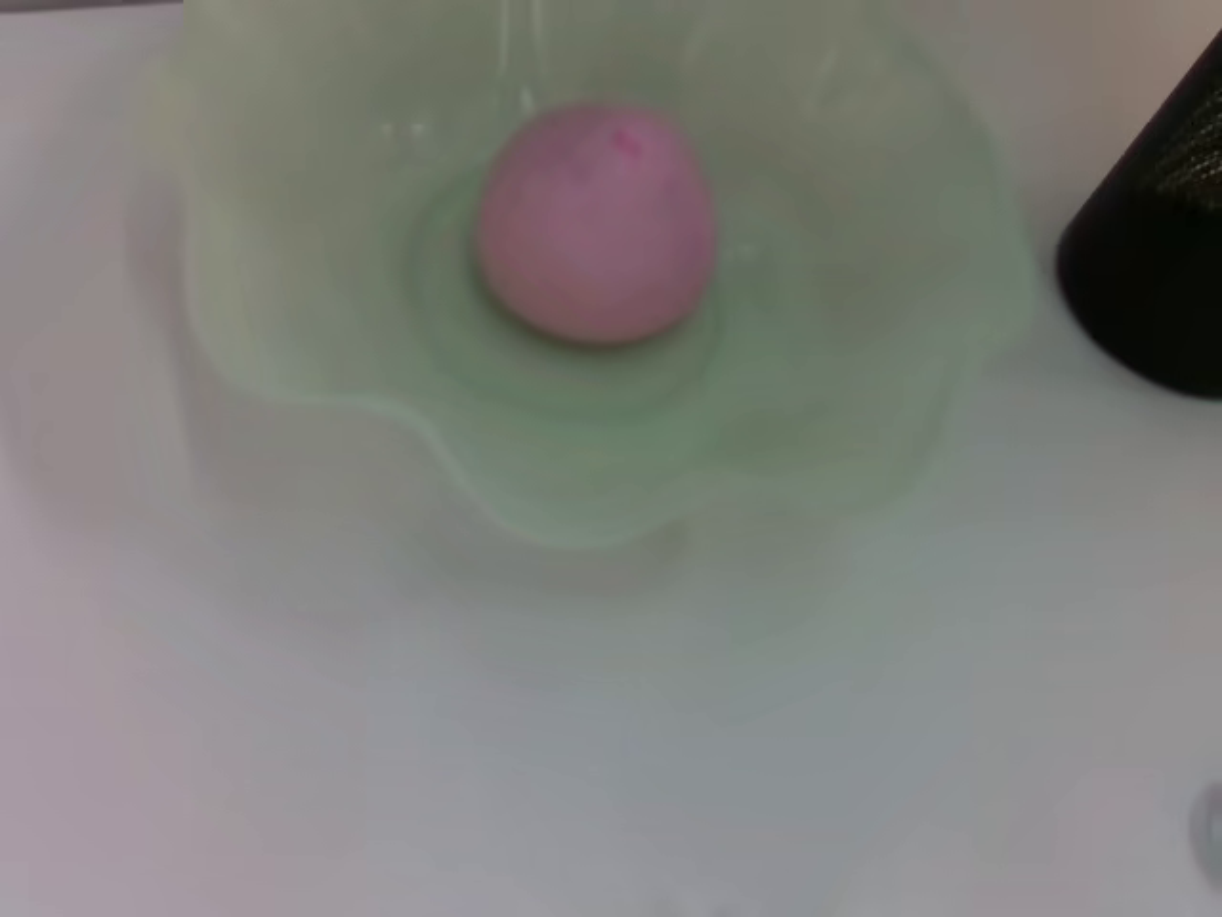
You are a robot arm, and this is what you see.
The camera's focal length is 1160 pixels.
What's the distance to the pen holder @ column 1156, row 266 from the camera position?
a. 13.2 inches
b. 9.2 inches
a
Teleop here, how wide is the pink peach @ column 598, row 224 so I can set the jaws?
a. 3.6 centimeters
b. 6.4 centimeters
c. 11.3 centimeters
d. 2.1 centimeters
b
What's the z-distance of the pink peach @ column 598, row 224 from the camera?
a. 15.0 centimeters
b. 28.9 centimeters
b
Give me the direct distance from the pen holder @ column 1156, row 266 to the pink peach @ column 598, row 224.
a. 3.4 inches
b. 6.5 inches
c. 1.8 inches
b
